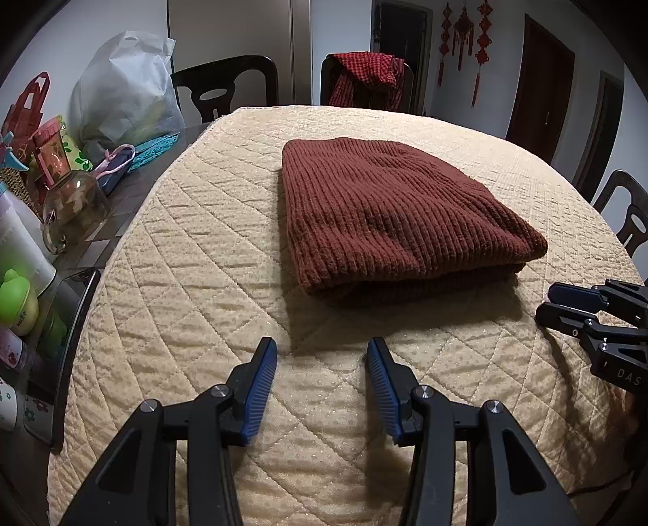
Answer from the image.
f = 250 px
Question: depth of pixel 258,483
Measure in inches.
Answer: Depth: 3.1 in.

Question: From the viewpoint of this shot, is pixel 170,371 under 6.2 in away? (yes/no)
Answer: Yes

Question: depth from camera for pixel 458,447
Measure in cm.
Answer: 8.8 cm from the camera.

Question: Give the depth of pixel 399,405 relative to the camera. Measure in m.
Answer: The camera is 0.072 m from pixel 399,405.

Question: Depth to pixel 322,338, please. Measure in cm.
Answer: I'd say 13.0 cm.

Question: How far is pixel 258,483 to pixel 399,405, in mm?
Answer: Close to 72 mm.

